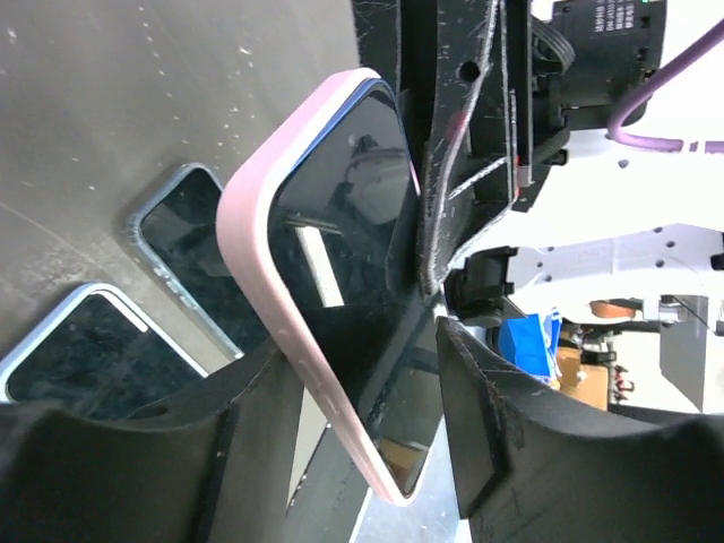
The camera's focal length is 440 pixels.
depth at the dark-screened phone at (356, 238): 0.114 m
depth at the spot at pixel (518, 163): 0.198 m
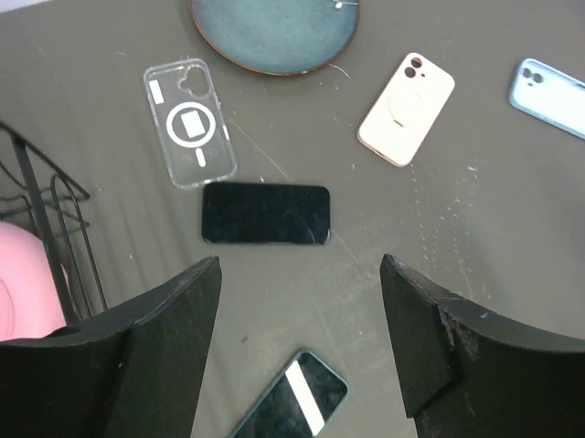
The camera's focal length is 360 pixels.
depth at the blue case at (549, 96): 0.499 m
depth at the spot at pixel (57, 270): 0.236 m
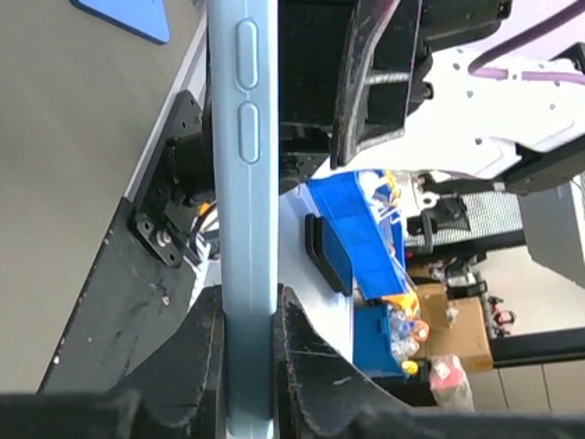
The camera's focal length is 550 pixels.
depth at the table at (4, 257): 0.311 m
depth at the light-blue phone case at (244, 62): 0.100 m
